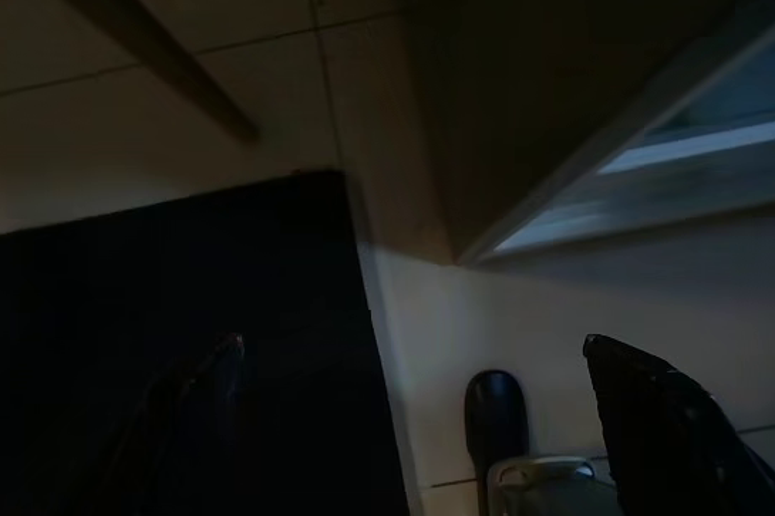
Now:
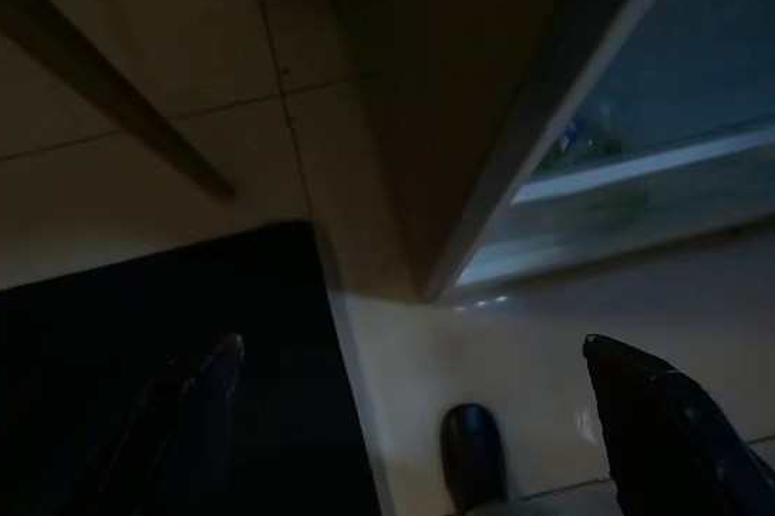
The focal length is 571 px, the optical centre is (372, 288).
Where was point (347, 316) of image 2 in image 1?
[377, 273]
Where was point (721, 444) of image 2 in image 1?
on the gripper
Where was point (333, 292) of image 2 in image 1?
[363, 248]
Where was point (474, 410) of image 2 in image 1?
[500, 376]
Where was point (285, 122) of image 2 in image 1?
[317, 62]
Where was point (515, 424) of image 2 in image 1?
[543, 392]
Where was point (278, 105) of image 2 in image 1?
[310, 42]
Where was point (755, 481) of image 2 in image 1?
on the gripper
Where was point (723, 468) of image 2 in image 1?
on the gripper
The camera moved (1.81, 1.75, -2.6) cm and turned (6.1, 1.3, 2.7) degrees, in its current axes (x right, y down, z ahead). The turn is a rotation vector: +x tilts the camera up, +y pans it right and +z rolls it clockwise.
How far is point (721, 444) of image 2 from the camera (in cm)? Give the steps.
In image 1: it moves with the camera, so can't triangulate
Estimated depth ≈ 7.1 cm
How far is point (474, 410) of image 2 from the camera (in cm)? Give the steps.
In image 1: (500, 376)
Lens distortion: small
Without the rotation = (500, 376) rotated by (-6.1, -1.3, -2.7) degrees = (495, 433)
Shift in y = 433 - 410 = 23 px
Pixels from centre = 433 - 288 = 145 px
Depth = (focal length × move down - pixels from centre × move ahead) / shift = (571 × 1.75 - 145 × (-2.6)) / 23 = (999.25 - (-377)) / 23 = 1376.25 / 23 = 59.8 cm
